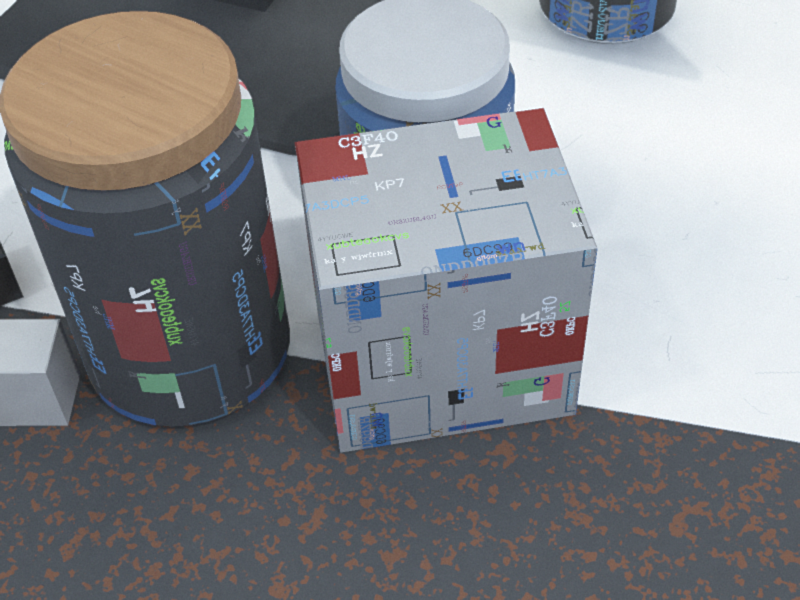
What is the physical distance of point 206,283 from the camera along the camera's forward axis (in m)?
0.43

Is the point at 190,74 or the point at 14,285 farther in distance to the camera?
the point at 14,285

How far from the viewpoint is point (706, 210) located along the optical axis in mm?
557

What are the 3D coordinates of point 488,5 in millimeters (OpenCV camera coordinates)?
(49, -163, 665)

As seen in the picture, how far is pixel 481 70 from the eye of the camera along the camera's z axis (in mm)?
458

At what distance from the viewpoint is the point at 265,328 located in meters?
0.47

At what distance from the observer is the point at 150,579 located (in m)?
0.44

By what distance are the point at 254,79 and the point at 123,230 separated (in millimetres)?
237

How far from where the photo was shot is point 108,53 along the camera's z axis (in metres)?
0.41

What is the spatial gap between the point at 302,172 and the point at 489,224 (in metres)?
0.07

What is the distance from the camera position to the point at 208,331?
0.44m

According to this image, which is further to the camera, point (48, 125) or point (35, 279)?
point (35, 279)

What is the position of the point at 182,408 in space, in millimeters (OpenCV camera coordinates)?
(-85, 42, 472)

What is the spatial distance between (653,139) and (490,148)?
0.570ft

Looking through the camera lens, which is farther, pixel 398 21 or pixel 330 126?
pixel 330 126

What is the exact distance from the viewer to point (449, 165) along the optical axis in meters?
0.44

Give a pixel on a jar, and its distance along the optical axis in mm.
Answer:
(151,212), 392 mm

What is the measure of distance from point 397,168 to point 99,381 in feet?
0.48
